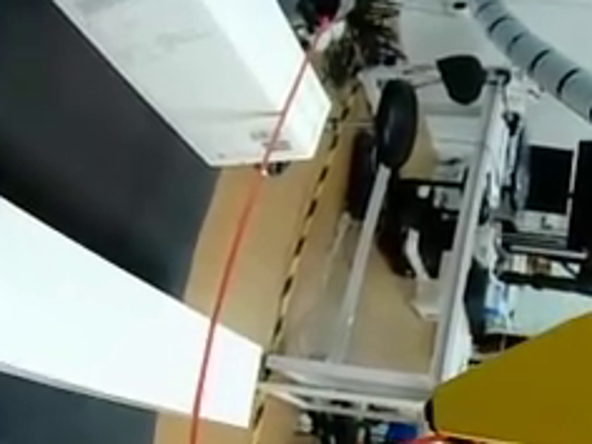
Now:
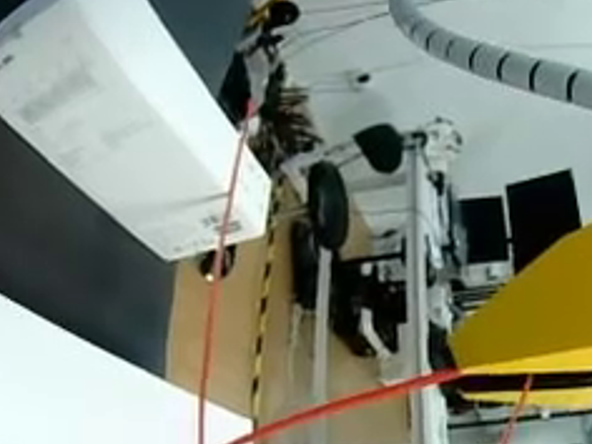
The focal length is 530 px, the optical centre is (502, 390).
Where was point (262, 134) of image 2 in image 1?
[345, 40]
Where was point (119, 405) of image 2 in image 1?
[126, 322]
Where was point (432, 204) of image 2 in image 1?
[502, 143]
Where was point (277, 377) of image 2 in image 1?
[311, 280]
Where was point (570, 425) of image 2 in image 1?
hidden
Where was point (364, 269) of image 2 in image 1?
[421, 192]
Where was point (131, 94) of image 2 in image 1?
[193, 2]
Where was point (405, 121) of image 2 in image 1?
[491, 57]
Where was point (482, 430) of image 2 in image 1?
hidden
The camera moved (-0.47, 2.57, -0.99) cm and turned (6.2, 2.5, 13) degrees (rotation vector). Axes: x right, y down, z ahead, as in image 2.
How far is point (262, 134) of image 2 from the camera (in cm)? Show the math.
In image 1: (345, 40)
Lens distortion: too large to triangulate
Estimated depth ≈ 205.8 cm
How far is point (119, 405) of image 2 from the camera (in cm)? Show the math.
In image 1: (126, 322)
Lens distortion: too large to triangulate
Estimated depth ≈ 21.8 cm
